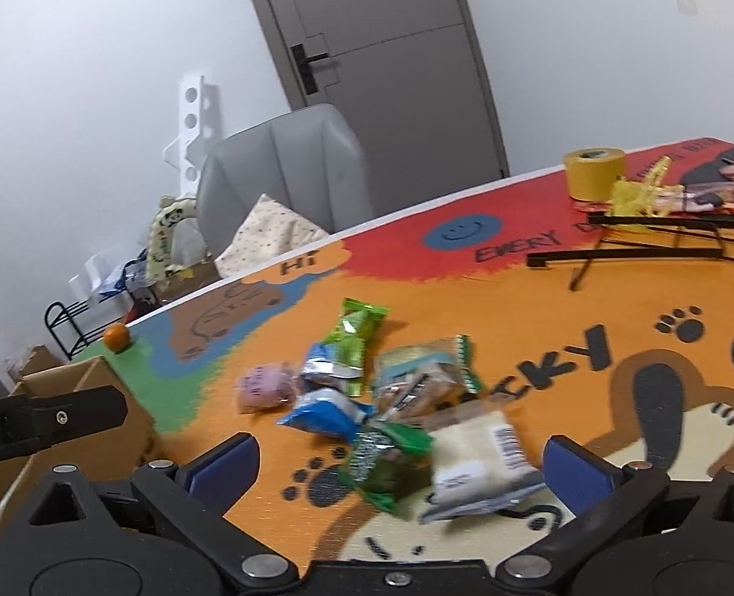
A string stretched from the box at pixel 117,442 to point 556,372 would measure 32.4 centimetres.
A string stretched from point 684,269 to the dark green packet at pixel 385,456 would measure 30.7 centimetres.
A string stretched from point 263,510 to the white wrapped snack at pixel 475,463 would measure 14.7 centimetres.
A string stretched from point 372,325 to point 241,12 would measure 184.1 centimetres.
A string stretched from point 125,426 to point 473,542 would measure 26.3 centimetres.
Measured from the camera, point 473,542 is 20.4 centimetres away.
The z-distance from the camera to point 372,325 is 38.2 centimetres.
